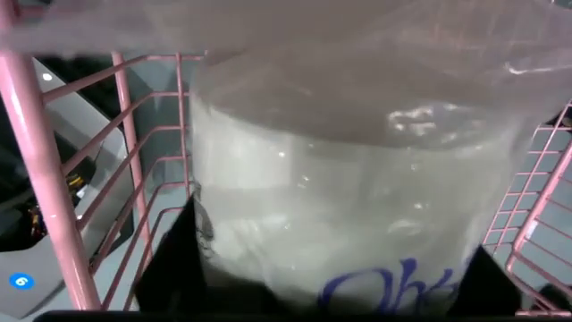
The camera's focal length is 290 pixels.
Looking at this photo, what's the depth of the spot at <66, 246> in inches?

3.6 in

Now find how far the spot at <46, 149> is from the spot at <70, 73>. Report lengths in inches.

21.9 in

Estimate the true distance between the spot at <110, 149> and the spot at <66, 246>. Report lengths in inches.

20.6 in

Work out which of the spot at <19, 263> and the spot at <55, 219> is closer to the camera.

the spot at <55, 219>

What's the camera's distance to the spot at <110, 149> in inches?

21.5 in

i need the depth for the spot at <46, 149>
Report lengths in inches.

3.2 in

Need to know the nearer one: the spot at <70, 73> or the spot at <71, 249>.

the spot at <71, 249>

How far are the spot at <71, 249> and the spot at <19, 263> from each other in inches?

29.6 in

